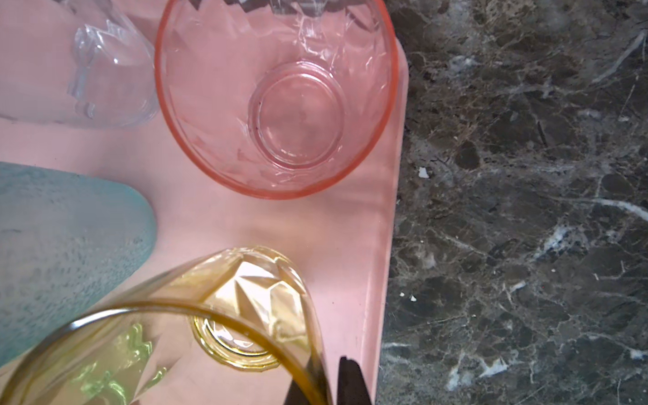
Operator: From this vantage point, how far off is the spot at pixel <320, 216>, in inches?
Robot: 7.9 inches or so.
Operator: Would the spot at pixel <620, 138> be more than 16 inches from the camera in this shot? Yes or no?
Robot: No
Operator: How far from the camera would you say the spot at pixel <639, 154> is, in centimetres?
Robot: About 19.8 centimetres.
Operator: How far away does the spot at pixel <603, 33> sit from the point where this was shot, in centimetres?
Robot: 19.3 centimetres.
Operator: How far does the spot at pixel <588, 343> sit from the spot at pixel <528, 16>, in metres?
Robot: ~0.206 metres
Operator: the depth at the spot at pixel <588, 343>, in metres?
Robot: About 0.207 metres.
